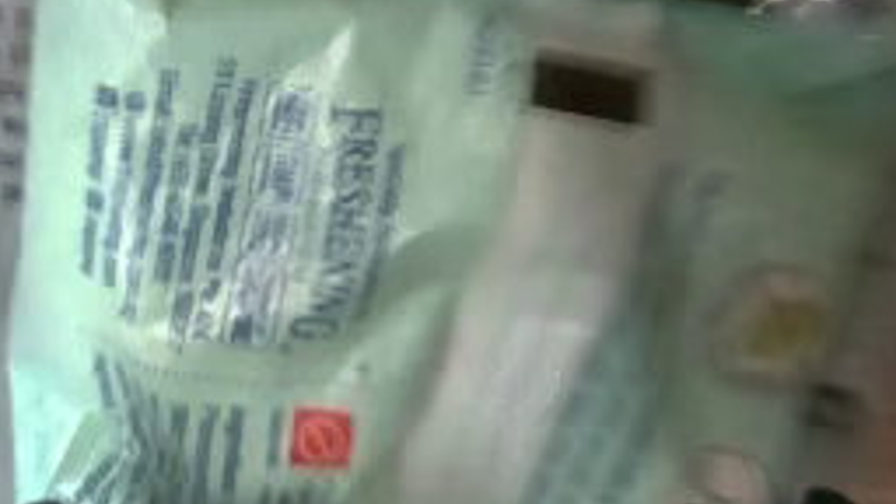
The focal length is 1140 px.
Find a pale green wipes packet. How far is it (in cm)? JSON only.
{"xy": [456, 190], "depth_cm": 8.9}
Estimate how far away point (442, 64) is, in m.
0.09
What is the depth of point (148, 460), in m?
0.10
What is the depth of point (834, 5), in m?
0.10
